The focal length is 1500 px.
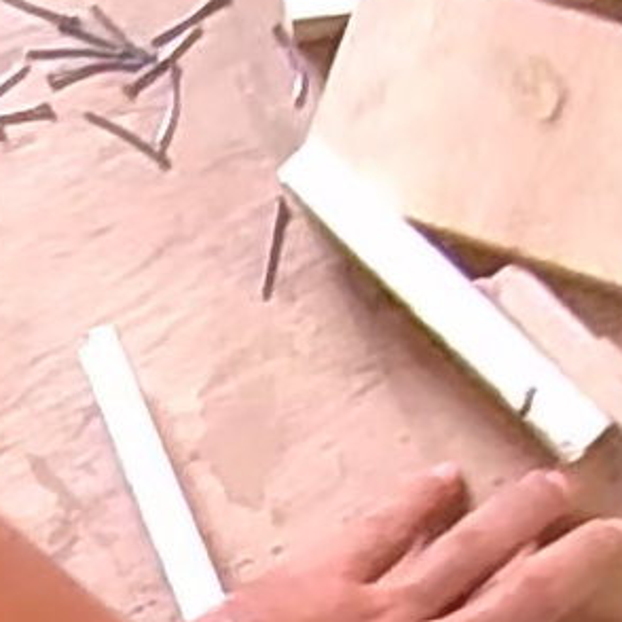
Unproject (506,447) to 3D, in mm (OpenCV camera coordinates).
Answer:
(67, 47, 518)

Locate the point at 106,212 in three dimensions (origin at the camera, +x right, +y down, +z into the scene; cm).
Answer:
(-7.6, -3.7, 55.5)

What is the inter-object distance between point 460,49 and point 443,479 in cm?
15.4

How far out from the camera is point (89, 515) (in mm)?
516

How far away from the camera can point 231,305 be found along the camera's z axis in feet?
1.771

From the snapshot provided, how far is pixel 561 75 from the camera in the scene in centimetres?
53.6

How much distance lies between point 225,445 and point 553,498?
11.3 centimetres

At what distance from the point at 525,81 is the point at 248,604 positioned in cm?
21.0

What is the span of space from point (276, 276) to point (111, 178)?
0.246ft

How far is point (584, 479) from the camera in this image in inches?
20.01

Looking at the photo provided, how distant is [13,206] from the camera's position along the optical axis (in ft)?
1.831

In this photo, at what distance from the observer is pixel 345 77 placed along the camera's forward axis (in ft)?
1.773

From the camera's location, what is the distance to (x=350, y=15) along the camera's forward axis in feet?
1.826

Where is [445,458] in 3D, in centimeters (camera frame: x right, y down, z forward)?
(4.6, 5.0, 51.5)

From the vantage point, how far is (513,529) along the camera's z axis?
19.14 inches

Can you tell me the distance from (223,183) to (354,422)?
10.4 cm

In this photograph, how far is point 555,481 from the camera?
1.663ft

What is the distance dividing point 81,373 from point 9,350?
2.8 cm
